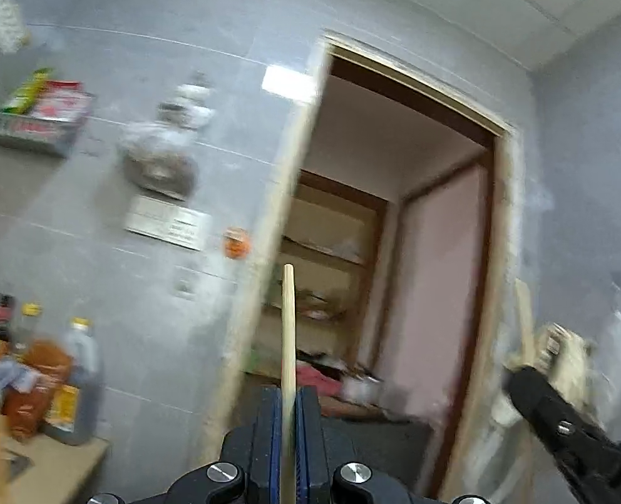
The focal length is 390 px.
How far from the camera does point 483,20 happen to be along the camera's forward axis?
1.15 m

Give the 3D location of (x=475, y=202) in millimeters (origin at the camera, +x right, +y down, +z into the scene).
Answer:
(721, -231, 1571)

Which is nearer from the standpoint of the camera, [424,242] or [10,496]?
[10,496]

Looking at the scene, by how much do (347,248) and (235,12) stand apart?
159.2 cm

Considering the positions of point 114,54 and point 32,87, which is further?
point 114,54

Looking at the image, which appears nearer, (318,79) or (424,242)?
(318,79)

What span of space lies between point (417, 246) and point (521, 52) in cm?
113.7

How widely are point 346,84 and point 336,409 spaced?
4.843 ft

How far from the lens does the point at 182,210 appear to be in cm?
81.5

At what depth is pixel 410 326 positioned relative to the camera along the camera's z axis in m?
1.82

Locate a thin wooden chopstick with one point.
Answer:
(288, 313)

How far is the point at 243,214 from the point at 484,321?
2.515 ft

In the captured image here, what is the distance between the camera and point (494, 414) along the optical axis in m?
0.85

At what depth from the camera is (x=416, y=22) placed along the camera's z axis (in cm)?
117.1

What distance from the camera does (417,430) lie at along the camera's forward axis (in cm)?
130.0

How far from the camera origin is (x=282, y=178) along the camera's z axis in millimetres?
909

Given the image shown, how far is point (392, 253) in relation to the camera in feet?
7.41

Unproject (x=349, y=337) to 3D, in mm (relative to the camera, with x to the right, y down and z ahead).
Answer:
(230, 491, 2186)
